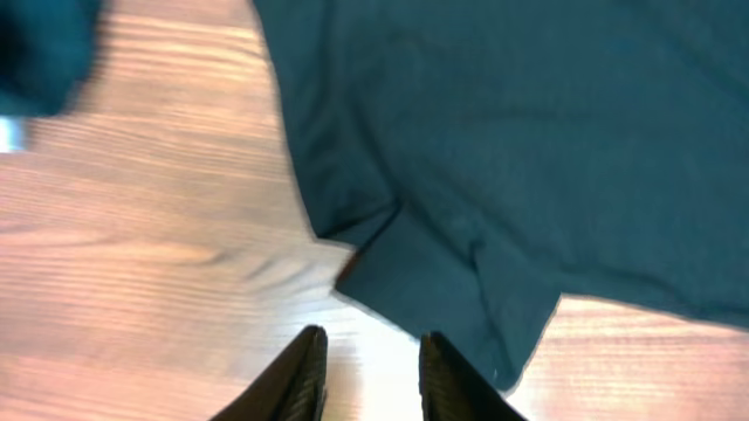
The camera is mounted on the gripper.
- For a narrow frame that holds only half the photo, left or right, which half should go in so the part of the cloth at (x=48, y=27) is included? Return JSON.
- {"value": "left"}
- The garment at (x=519, y=129) lands on which side, right or left, if the image is flipped top-to-bottom? Return JSON.
- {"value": "right"}
- What sign is the cloth at (x=48, y=27)'s horizontal offset from centre if rightward counts as positive, negative or positive? Return JSON.
- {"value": "negative"}
